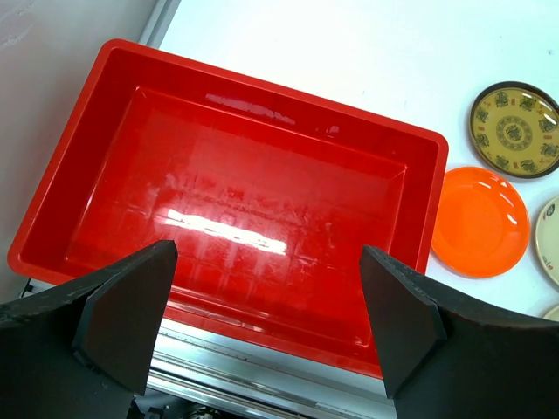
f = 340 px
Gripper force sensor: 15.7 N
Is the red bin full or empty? It's empty.
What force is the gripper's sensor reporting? The gripper's force sensor reports 15.7 N.
How far from the camera would you say the spot at (182, 108) is (cm)? Leave out the unit. 46.9
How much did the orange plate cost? Can't tell from the photo.
Is distance camera to the spot at (540, 147) smaller than 20 cm? no
Check: the spot at (327, 62) nearer than 100 cm to camera? yes
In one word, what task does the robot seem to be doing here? Unclear
What depth would a depth sensor at the camera report for the plastic bin near (263, 193) (cm)? Leave out the unit. 45.2
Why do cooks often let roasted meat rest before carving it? Resting helps the meat keep more of its juices when it is cut.
